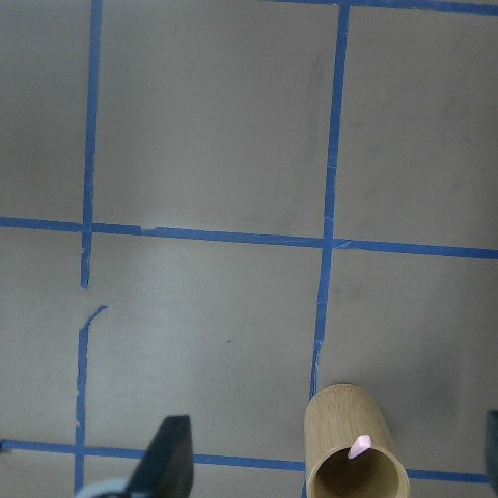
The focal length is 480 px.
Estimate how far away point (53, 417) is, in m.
0.511
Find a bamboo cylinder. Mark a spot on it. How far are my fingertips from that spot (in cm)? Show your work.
Where the fingertips would meet: at (336, 426), depth ≈ 16.0 cm
Bamboo cylinder: at (342, 412), depth ≈ 43.4 cm
Ahead = object depth - fingertip depth = 43.4 - 16.0 = 27.4 cm
Right of the fingertips ≈ 2.4 cm
Down from the fingertips ≈ 9.1 cm
Distance = √(ahead² + right² + down²) = √(27.4² + 2.4² + 9.1²) = 29.0 cm
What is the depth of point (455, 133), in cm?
47.9
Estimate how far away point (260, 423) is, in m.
0.508
